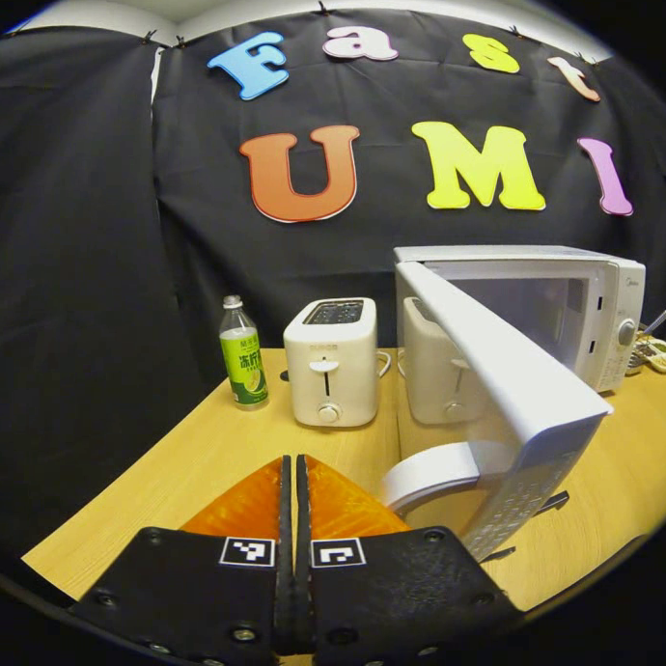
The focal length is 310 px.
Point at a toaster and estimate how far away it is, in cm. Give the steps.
Pixel: (330, 331)
Edge pixels: (286, 363), (377, 361)
Apparent size = √((377 - 286)² + (363 - 361)²) = 91 px
Actual size ≈ 11.6 cm
Depth = focal length · actual size / apparent size = 310 · 11.6 / 91 = 39.5 cm
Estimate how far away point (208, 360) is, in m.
0.829
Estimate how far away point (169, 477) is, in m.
0.310
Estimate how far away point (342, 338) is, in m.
0.368
